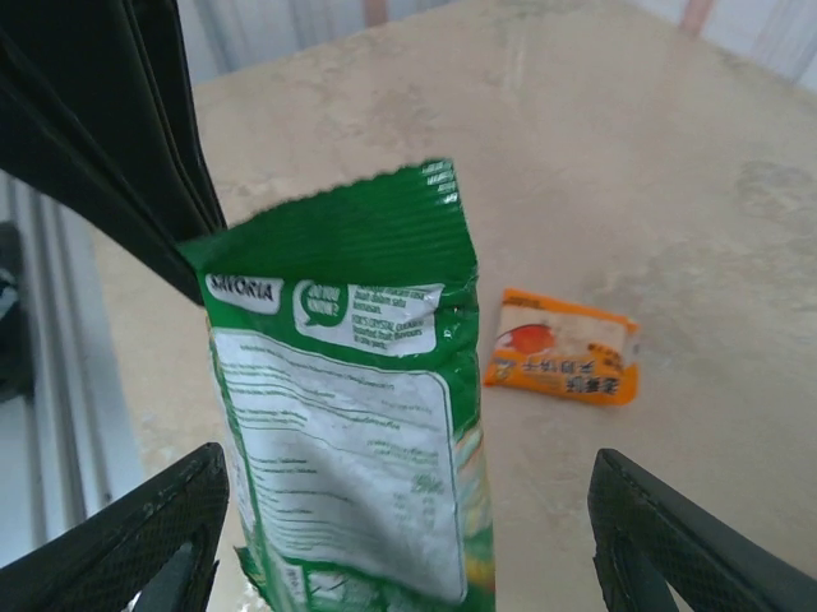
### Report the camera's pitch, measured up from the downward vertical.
37 degrees.

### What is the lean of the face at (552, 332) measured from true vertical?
89 degrees.

